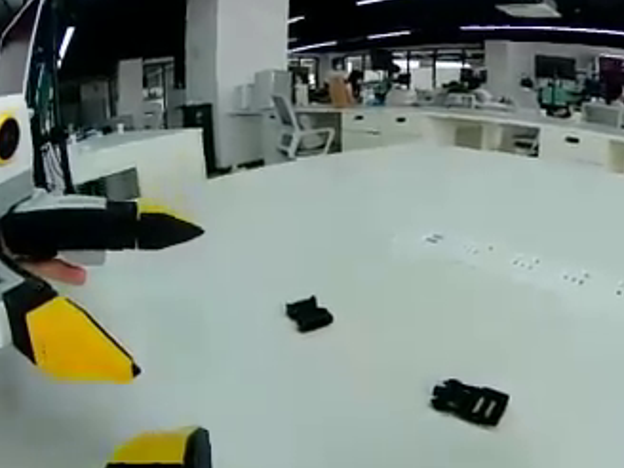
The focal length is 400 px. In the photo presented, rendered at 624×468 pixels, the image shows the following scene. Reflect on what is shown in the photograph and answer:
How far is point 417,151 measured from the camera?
2.699ft

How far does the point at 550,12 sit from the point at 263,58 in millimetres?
3701

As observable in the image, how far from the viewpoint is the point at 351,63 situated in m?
4.95

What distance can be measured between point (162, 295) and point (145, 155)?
5.945ft

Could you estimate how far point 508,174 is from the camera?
1.924 feet

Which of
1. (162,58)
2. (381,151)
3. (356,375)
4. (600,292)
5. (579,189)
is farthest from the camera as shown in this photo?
(162,58)

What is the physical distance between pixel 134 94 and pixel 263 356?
19.278 ft

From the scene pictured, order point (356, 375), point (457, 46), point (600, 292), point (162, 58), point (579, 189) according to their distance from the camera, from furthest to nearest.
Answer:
point (162, 58) > point (457, 46) > point (579, 189) > point (600, 292) > point (356, 375)

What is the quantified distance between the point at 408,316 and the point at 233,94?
4800 millimetres

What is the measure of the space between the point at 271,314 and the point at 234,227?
0.613ft

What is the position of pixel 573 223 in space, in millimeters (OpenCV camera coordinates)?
(267, -14, 349)

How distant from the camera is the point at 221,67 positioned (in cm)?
444.4

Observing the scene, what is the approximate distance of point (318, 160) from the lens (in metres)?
0.76

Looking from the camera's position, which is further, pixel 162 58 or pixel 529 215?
pixel 162 58

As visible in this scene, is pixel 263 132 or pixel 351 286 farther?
pixel 263 132

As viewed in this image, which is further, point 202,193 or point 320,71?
point 320,71

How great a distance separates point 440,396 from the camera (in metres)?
0.16

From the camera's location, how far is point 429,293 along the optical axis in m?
0.25

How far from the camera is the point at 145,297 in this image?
11.15 inches

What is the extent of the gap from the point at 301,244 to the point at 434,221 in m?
0.13

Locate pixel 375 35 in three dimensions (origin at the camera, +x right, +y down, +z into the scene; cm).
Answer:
(70.1, -263.0, 478.5)

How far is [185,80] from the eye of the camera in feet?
16.70

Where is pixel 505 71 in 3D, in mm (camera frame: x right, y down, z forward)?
(2201, -2021, 4126)
